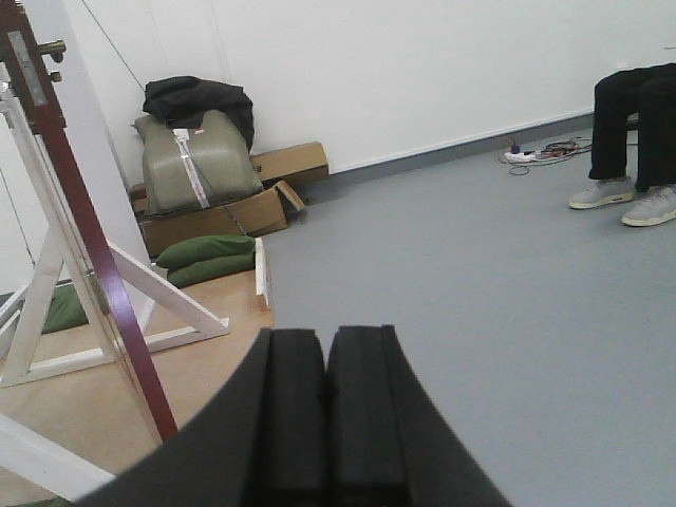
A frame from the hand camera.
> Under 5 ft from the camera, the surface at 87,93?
No
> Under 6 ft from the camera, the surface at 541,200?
No
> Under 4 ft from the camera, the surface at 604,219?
No
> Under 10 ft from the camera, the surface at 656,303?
Yes
